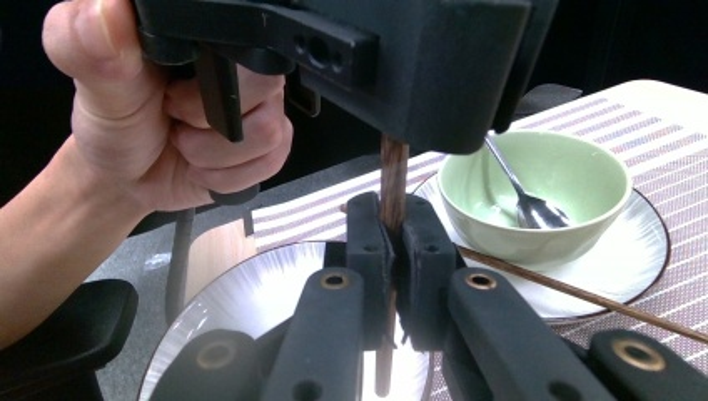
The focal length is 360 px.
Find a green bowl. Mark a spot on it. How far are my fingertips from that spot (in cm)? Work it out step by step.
Where the fingertips would meet: at (381, 220), depth: about 11.2 cm
Green bowl: at (571, 172), depth: about 27.3 cm
Ahead = object depth - fingertip depth = 27.3 - 11.2 = 16.1 cm
Right of the fingertips: about 15.7 cm
Down from the fingertips: about -2.7 cm
Total distance = sqrt(ahead^2 + right^2 + down^2) = sqrt(16.1^2 + 15.7^2 + (-2.7)^2) = 22.6 cm
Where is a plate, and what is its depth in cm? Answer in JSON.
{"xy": [618, 269], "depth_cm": 25.4}
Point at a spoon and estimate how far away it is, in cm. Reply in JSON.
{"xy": [540, 214], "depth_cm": 26.7}
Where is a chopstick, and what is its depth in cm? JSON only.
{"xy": [556, 286], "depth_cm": 21.9}
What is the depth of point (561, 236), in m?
0.21
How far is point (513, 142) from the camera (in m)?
0.30
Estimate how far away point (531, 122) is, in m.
0.44
